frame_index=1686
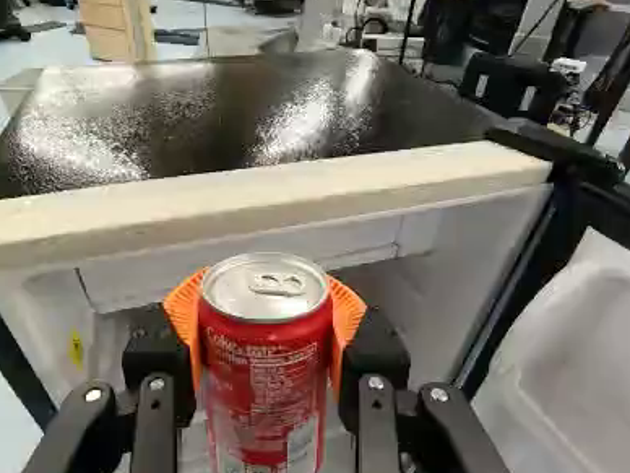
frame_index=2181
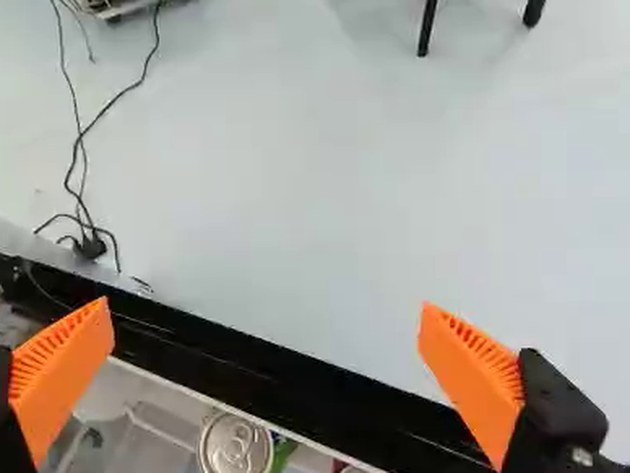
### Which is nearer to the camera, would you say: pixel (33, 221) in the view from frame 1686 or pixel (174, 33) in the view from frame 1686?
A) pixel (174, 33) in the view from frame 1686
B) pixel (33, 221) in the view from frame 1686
B

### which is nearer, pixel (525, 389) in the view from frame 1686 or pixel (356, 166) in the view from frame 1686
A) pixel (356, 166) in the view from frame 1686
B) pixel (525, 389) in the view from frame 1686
A

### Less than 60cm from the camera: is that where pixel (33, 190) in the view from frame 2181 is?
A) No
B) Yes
A

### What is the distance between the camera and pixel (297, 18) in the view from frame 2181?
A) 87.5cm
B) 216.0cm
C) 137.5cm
C

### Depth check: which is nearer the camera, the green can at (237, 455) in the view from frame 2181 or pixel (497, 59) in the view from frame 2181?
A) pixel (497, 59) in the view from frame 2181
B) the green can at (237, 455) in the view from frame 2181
B

